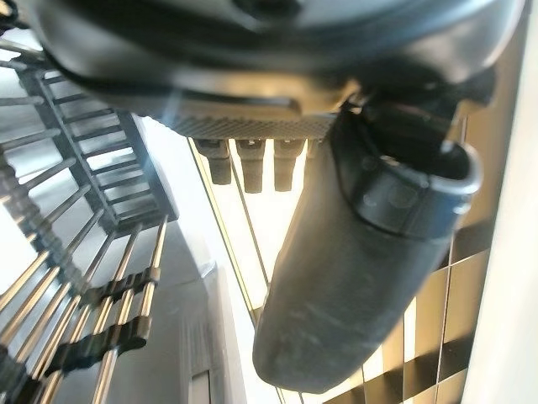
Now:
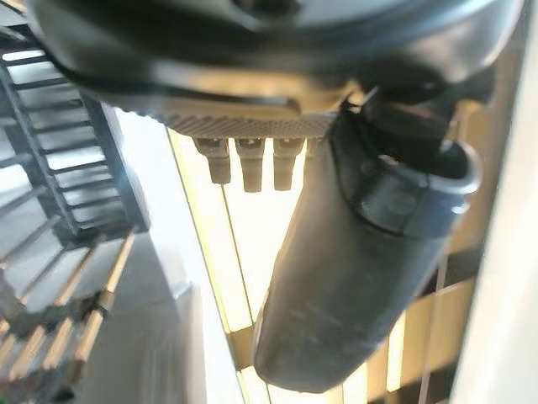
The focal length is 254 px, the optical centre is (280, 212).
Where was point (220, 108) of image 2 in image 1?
on the gripper
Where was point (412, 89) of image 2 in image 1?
on the gripper
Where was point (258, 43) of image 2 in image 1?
on the gripper
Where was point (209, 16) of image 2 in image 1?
on the gripper
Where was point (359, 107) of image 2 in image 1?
on the gripper
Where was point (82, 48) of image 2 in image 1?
on the gripper
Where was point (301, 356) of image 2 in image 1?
on the gripper
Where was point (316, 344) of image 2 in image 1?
on the gripper
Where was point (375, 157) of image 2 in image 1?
on the gripper
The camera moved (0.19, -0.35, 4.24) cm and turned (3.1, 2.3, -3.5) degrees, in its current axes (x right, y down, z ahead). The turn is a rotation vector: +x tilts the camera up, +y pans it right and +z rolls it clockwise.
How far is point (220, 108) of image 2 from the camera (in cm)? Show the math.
In image 1: it moves with the camera, so can't triangulate
Depth ≈ 6.2 cm
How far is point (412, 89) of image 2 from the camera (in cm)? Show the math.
In image 1: it moves with the camera, so can't triangulate
Depth ≈ 5.0 cm
